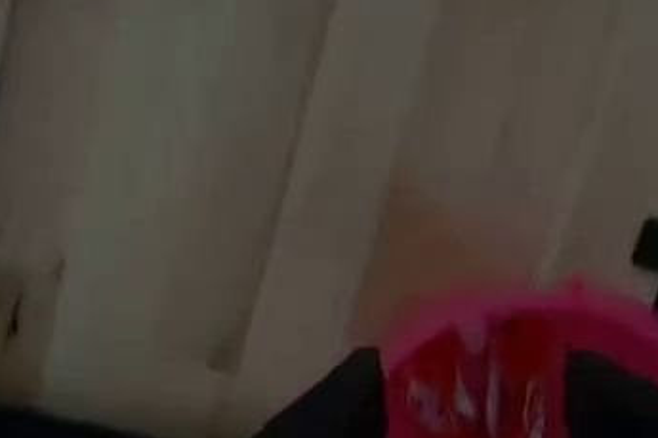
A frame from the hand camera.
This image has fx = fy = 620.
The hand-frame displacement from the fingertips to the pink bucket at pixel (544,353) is 0.049 m to the right, 0.088 m down and 0.180 m forward.
